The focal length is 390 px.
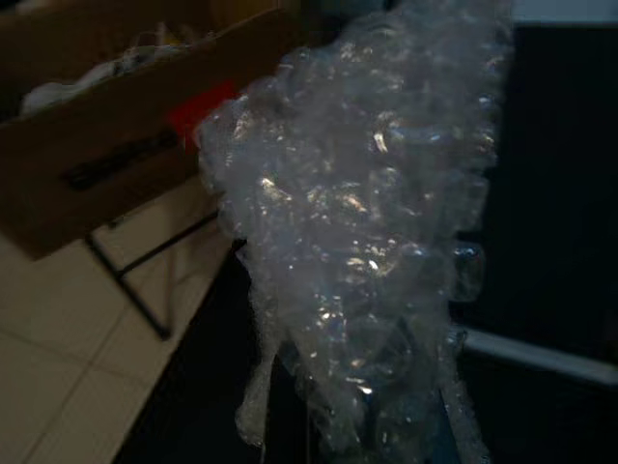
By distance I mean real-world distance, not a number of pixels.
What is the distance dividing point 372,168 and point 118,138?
1.564 ft

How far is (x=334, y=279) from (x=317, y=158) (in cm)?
2.7

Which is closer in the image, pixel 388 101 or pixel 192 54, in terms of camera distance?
pixel 388 101

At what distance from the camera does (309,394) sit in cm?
7.3

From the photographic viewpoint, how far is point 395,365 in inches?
2.77

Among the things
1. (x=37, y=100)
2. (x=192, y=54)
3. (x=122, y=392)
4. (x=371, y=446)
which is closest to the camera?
(x=371, y=446)

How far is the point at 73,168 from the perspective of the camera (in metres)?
0.470

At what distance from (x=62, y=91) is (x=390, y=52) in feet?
2.236

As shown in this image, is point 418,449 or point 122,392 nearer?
point 418,449

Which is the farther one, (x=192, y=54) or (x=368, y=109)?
(x=192, y=54)

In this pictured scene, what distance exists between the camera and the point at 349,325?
0.072m

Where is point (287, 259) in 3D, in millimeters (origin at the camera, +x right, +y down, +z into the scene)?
(-4, 6, 80)

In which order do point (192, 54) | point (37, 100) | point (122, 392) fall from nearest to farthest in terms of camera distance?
point (192, 54) < point (37, 100) < point (122, 392)

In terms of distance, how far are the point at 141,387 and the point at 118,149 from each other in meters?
0.538

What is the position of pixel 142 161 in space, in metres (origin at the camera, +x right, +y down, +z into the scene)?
(-0.218, -0.088, 0.517)

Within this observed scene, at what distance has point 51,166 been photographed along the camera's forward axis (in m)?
0.454

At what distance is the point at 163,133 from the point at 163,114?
27 millimetres

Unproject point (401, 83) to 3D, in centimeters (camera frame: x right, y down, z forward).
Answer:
(2.1, -3.2, 8.6)

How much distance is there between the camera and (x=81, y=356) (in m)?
0.869

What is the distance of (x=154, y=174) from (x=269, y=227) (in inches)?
19.91

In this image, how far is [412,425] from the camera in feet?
0.227

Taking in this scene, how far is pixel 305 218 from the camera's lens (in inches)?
3.22

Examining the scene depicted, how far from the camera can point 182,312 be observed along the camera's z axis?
2.926ft
